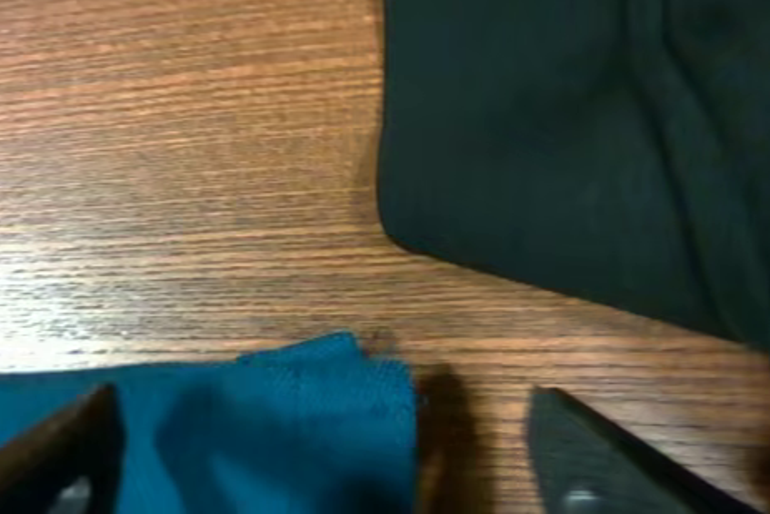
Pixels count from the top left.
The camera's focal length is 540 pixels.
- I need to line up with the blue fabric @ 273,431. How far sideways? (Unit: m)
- The off-center distance of the blue fabric @ 273,431 from the gripper centerline is 0.012 m to the left.
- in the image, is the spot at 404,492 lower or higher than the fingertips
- In the image, the spot at 404,492 appears lower than the fingertips.
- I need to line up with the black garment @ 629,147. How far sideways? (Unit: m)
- The off-center distance of the black garment @ 629,147 from the gripper centerline is 0.052 m to the right.
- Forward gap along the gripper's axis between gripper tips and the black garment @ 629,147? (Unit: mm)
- For the fingertips to be even with the black garment @ 629,147, the arm must advance 20 mm.
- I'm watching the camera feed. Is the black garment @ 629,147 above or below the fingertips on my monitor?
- In the picture, the black garment @ 629,147 is above the fingertips.
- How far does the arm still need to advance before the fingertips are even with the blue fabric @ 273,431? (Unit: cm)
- Ignoring sideways offset, the blue fabric @ 273,431 is ahead of the fingertips along the approach axis by 0.7 cm.
